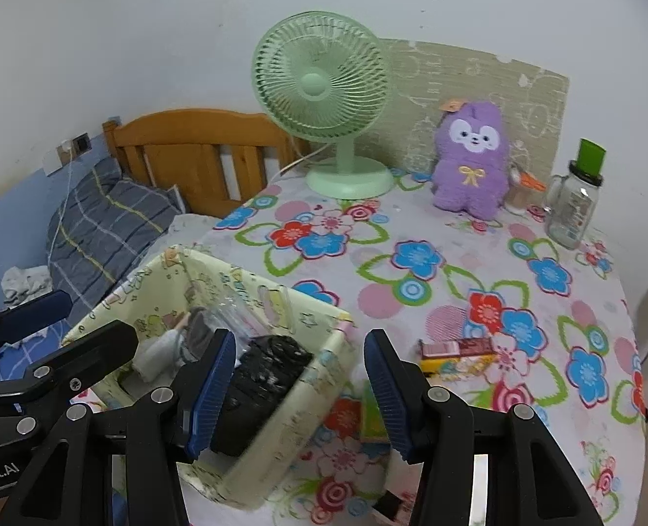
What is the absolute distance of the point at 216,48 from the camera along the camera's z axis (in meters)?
0.608

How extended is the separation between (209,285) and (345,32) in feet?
1.212

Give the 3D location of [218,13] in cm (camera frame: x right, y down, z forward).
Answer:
(-25.3, -63.8, 53.6)

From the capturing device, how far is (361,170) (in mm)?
570

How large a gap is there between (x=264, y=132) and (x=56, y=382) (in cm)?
72.0

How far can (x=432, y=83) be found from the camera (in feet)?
1.606

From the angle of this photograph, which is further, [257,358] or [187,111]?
[187,111]

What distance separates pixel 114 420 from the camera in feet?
0.199

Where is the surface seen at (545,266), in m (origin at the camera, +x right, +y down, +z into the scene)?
(0.348, 0.006, 0.378)

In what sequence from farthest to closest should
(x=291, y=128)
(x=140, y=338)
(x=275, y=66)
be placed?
(x=291, y=128)
(x=275, y=66)
(x=140, y=338)

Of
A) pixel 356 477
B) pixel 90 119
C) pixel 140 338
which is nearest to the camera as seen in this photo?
pixel 356 477

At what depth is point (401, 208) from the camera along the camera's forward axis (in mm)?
500

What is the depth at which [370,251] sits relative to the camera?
41.8 centimetres

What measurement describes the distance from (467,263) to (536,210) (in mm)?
282

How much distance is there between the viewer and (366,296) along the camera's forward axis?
0.352 meters

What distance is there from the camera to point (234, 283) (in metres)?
0.253

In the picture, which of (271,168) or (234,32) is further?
(271,168)

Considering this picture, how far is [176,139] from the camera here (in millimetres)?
828

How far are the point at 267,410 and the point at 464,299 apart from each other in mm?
267

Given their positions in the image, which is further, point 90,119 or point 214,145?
point 90,119

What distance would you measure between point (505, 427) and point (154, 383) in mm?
300

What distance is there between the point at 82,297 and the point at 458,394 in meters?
0.929

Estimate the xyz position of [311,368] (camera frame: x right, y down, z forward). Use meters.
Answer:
(-0.007, 0.065, 0.177)
